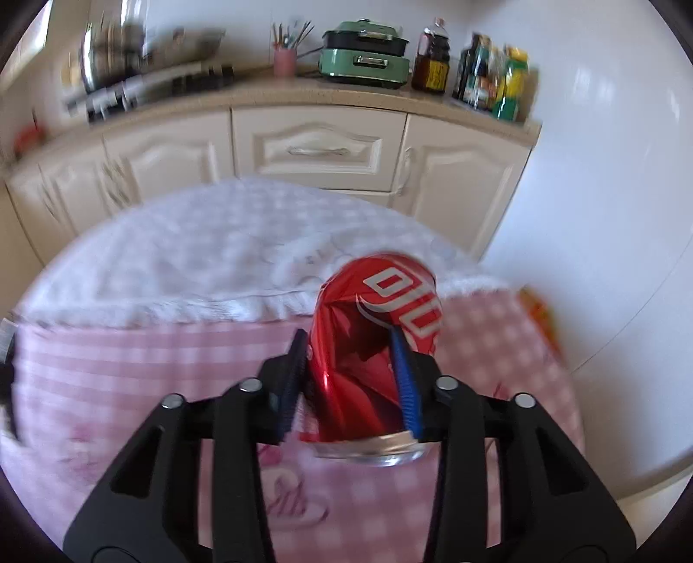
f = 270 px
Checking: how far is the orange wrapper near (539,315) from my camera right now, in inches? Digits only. 24.3
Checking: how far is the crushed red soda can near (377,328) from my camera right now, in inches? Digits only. 4.5
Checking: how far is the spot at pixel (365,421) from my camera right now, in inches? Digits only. 3.5
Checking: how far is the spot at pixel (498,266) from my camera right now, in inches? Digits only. 32.5
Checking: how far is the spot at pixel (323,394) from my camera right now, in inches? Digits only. 3.8
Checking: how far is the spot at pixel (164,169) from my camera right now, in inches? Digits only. 21.7
